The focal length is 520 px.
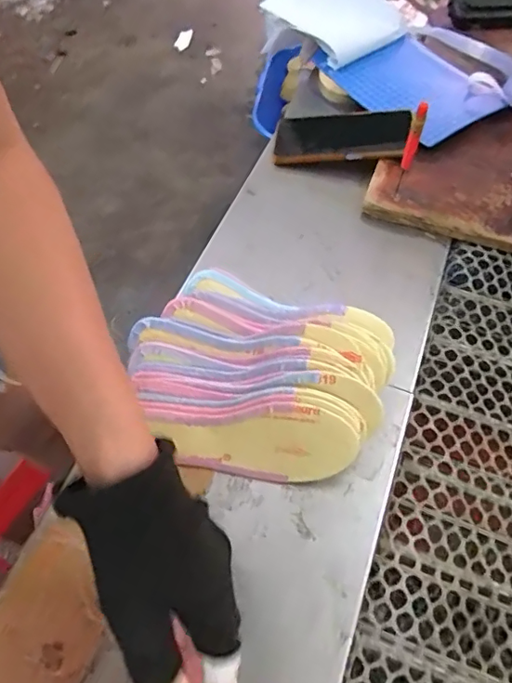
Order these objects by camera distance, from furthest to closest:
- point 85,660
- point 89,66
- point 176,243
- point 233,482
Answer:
point 89,66 > point 176,243 > point 233,482 > point 85,660

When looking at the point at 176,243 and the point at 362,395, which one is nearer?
the point at 362,395

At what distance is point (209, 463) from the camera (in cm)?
41.7

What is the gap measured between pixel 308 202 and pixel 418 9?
0.482 metres

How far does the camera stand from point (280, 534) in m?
0.399

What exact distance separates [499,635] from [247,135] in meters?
1.505

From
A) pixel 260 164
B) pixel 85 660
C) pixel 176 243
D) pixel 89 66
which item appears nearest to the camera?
pixel 85 660

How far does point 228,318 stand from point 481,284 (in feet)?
0.855

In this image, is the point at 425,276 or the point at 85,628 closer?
the point at 85,628

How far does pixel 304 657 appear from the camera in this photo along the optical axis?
1.192 feet

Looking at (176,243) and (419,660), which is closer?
(419,660)

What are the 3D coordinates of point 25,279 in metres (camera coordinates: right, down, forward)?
(-0.120, -0.033, 0.273)

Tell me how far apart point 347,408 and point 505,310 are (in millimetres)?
235

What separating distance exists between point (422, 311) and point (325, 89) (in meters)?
0.369

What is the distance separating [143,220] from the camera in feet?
5.218

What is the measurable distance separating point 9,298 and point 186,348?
0.175 meters

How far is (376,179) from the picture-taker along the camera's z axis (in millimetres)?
548

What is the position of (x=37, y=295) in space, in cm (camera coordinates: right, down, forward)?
(-11.3, -2.5, 27.3)

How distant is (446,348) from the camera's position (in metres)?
0.489

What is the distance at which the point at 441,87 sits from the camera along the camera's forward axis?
0.645 m

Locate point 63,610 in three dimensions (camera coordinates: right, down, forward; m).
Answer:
(-0.129, 0.179, 0.375)

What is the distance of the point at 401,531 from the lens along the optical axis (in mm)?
404

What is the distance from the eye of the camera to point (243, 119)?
1.668m
